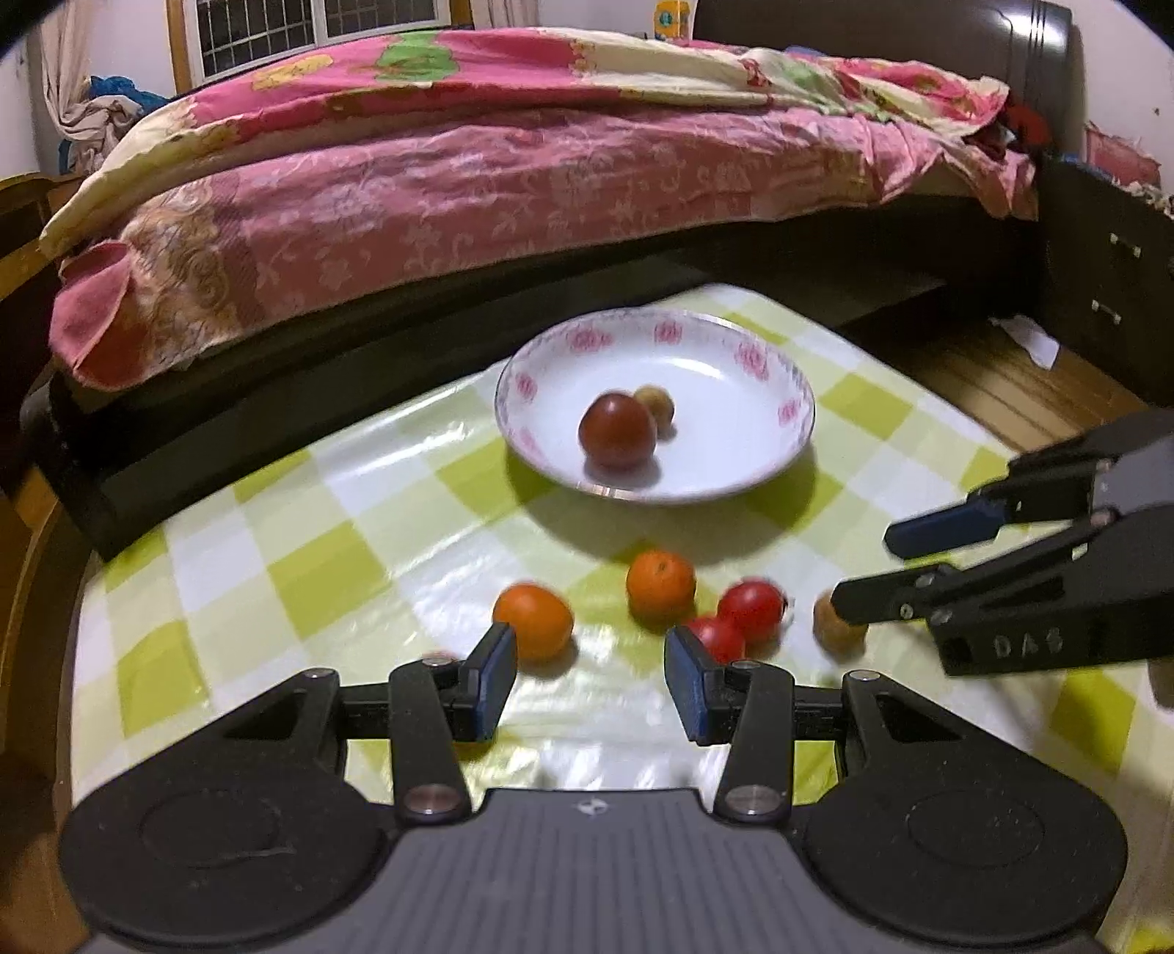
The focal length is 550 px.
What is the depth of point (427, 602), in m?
0.24
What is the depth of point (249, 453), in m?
0.30
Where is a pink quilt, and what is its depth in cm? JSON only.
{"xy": [514, 169], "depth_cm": 31.6}
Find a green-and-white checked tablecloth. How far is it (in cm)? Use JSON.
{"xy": [294, 558], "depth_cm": 25.8}
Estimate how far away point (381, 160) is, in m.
0.28
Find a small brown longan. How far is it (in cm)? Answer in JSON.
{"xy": [657, 402], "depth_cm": 30.2}
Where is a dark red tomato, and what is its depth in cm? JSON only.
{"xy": [618, 430], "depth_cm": 26.9}
